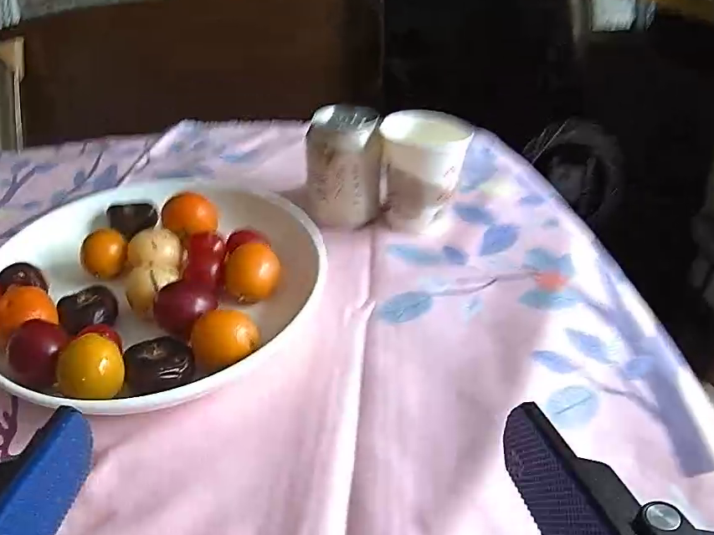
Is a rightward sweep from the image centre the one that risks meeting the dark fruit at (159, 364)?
no
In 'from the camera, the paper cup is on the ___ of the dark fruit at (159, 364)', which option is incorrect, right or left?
left
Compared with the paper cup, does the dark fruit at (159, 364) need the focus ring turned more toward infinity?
no
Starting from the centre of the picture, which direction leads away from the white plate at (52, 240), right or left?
right
